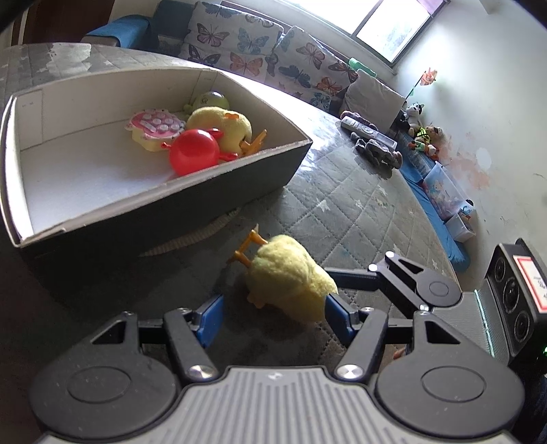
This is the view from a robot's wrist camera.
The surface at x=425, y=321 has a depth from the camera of eight centimetres.
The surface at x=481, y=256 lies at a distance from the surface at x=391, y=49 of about two hundred fifty-one centimetres.
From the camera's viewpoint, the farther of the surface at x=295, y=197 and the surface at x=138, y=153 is the surface at x=295, y=197.
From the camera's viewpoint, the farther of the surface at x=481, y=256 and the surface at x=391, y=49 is the surface at x=391, y=49.
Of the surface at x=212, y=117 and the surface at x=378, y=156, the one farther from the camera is the surface at x=378, y=156.
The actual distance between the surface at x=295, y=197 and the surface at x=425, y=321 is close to twenty-five centimetres.
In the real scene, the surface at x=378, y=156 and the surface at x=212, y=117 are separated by forty-five centimetres, point to point.
